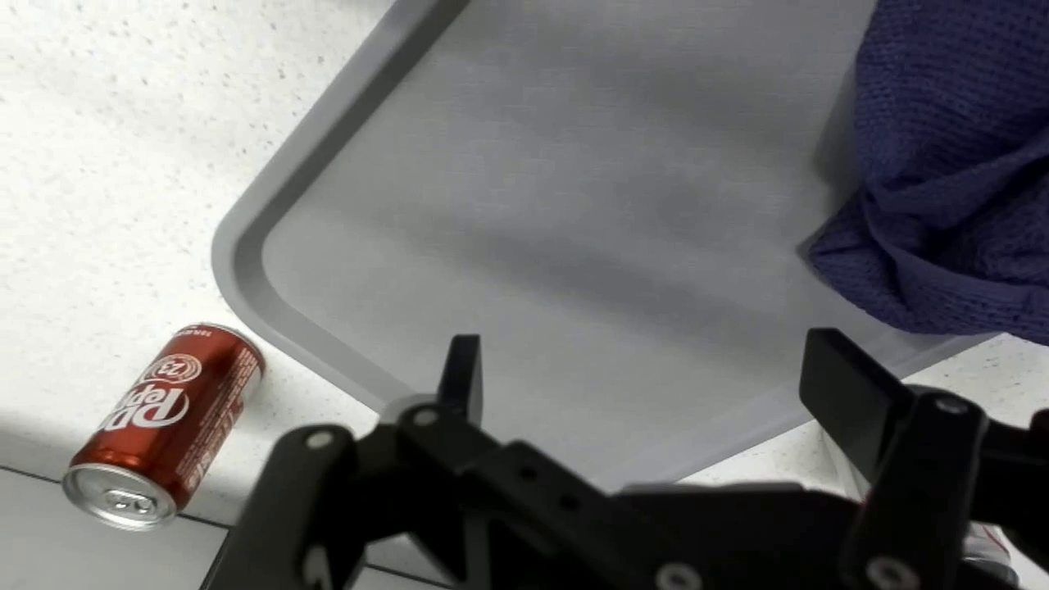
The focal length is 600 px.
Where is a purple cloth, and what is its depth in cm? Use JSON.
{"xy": [930, 251], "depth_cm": 25.3}
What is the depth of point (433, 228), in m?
0.303
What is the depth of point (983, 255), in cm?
23.1
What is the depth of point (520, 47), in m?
0.247
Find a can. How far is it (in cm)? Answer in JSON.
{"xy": [136, 472], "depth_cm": 28.5}
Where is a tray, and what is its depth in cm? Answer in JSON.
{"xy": [555, 181], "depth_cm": 28.2}
